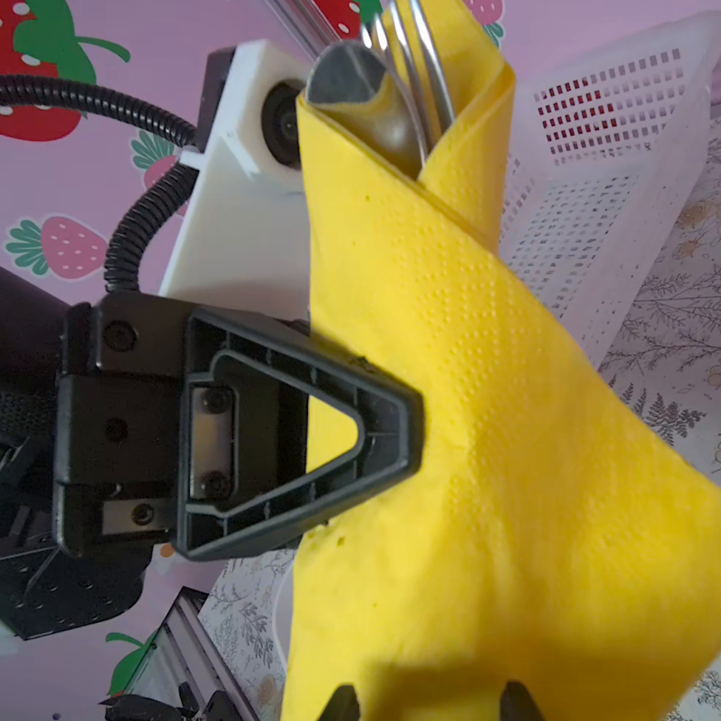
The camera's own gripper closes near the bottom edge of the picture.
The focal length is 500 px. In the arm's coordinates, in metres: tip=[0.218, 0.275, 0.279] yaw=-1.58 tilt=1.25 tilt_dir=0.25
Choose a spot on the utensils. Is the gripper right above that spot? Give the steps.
Utensils: pixel (388, 81)
Spot straight below the gripper: (423, 715)
Gap right in the image: about 0.035 m, ignoring height (the point only appears left of the landing spot because of the viewpoint)
Gap up in the image: about 0.100 m
Image right, in the arm's axes = (cos(yaw), sin(yaw)) = (cos(-1.58), sin(-1.58)) = (-0.009, -1.000)
Image up, in the arm's axes = (-sin(yaw), cos(yaw)) = (1.000, -0.009)
Move = gap right * image right + gap up * image up = 0.035 * (-0.009, -1.000) + 0.100 * (1.000, -0.009) = (0.100, -0.036) m
Goal = tip + move = (0.218, 0.275) + (0.100, -0.036) = (0.318, 0.239) m
Length of the move = sqrt(0.100^2 + (-0.036)^2) = 0.106 m
Lined up (within 0.02 m)? 0.106 >= 0.02, so no
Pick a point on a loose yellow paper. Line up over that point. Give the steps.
Loose yellow paper: pixel (494, 459)
Spot straight below the gripper: (423, 715)
Gap right in the image: about 0.030 m
Gap up in the image: about 0.032 m
Image right, in the arm's axes = (cos(yaw), sin(yaw)) = (cos(-1.58), sin(-1.58)) = (-0.009, -1.000)
Image up, in the arm's axes = (-sin(yaw), cos(yaw)) = (1.000, -0.009)
Move = gap right * image right + gap up * image up = 0.030 * (-0.009, -1.000) + 0.032 * (1.000, -0.009) = (0.032, -0.030) m
Goal = tip + move = (0.218, 0.275) + (0.032, -0.030) = (0.250, 0.245) m
Length of the move = sqrt(0.032^2 + (-0.030)^2) = 0.044 m
Lined up before moving (within 0.02 m)? 0.044 >= 0.02, so no
